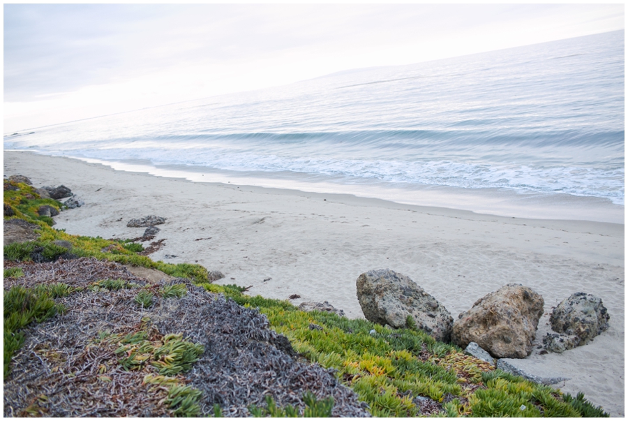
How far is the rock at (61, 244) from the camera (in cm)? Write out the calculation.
Opposite edges: (54, 240), (71, 248)
Physical size ≈ 38.4 cm
Apparent size = √((71 - 54)² + (248 - 240)²) = 19 px
Focal length ≈ 380 px
Distance = focal length × physical size / apparent size = 380 × 38.4 / 19 = 768.0 cm
